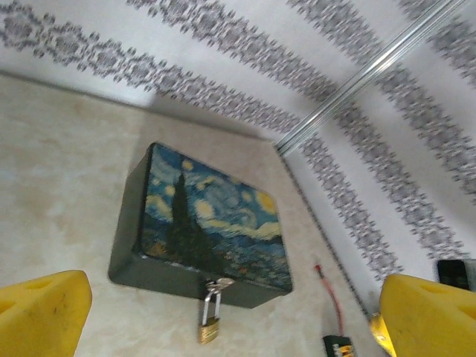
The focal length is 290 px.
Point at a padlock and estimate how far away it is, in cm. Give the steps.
Pixel: (209, 327)
Edge pixels: (207, 342), (211, 288)
Size in the image = sqrt((211 - 207)^2 + (342 - 288)^2) = 54 px
True size ≈ 7.2 cm
Depth = focal length * true size / size in the image = 290 * 7.2 / 54 = 38.7 cm
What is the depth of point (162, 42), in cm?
48.9
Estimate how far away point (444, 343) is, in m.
0.068
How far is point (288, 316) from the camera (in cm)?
50.9
